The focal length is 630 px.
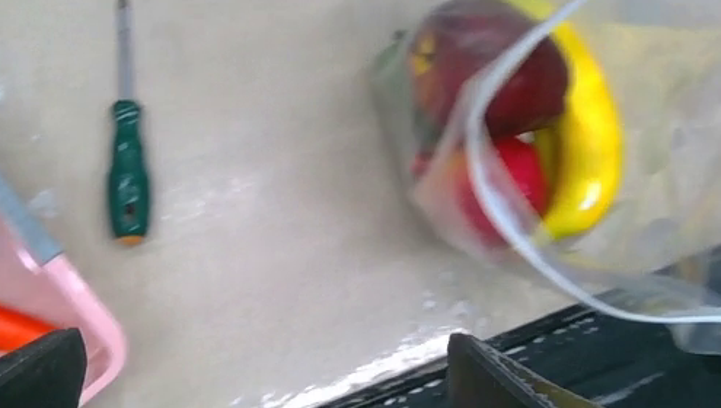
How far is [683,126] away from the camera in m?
0.54

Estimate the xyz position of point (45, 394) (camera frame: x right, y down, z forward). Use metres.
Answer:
(-0.062, 0.037, 0.115)

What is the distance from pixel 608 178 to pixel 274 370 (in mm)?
235

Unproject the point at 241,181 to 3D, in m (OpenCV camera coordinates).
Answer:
(-0.081, -0.015, 0.416)

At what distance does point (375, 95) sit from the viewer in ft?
1.51

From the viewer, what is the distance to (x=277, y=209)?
0.42 metres

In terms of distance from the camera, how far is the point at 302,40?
445 mm

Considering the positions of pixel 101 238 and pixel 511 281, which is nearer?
pixel 101 238

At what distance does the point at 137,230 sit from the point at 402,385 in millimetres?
211

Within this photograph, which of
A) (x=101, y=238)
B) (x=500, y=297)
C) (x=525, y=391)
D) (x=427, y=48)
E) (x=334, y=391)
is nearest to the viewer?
(x=525, y=391)

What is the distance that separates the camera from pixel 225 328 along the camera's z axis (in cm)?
40.1

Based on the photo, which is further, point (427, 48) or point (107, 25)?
point (107, 25)

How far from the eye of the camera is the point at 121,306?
1.244 feet

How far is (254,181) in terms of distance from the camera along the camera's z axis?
0.42 m

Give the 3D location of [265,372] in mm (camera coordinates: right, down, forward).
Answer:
(-63, 112, 407)

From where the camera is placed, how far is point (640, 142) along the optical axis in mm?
533

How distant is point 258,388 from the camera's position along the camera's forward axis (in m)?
0.40

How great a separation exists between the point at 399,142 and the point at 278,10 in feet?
0.41

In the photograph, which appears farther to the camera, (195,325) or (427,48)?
(195,325)

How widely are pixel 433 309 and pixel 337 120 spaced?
15.2cm

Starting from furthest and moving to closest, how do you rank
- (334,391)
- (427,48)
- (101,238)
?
(334,391), (101,238), (427,48)

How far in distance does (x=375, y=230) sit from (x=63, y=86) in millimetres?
227

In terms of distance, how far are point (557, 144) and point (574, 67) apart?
0.04 meters
